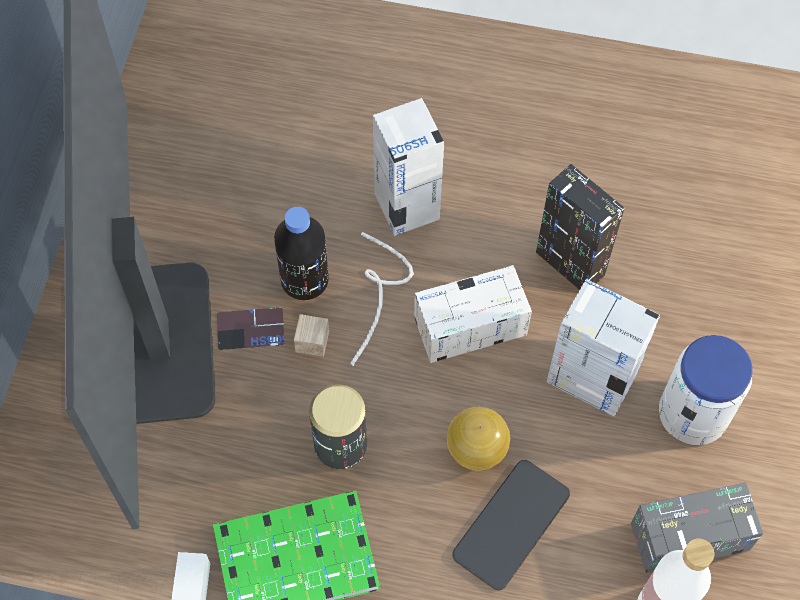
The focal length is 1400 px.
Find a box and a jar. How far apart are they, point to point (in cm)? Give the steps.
Box: at (601, 347), depth ≈ 163.6 cm
Jar: at (705, 389), depth ≈ 163.3 cm
Offset across the image ≈ 13.0 cm
Depth offset = 163.6 - 163.3 = 0.3 cm
Distance = √(offset across the image² + depth offset²) = √(13.0² + 0.3²) = 13.0 cm
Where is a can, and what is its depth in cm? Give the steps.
Pixel: (338, 426)
Edge pixels: (312, 429), (365, 423)
Apparent span = √((365 - 312)² + (429 - 423)²) = 53 px
Actual span ≈ 6.3 cm
Distance = focal length × actual span / apparent span = 1400 × 6.3 / 53 = 166.4 cm
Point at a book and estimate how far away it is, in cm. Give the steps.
Pixel: (298, 552)
Edge pixels: (223, 574), (367, 540)
Apparent span = √((367 - 223)² + (574 - 540)²) = 148 px
Actual span ≈ 17.5 cm
Distance = focal length × actual span / apparent span = 1400 × 17.5 / 148 = 165.5 cm
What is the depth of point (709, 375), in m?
1.641
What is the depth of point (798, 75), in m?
2.011
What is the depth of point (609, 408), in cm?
176.3
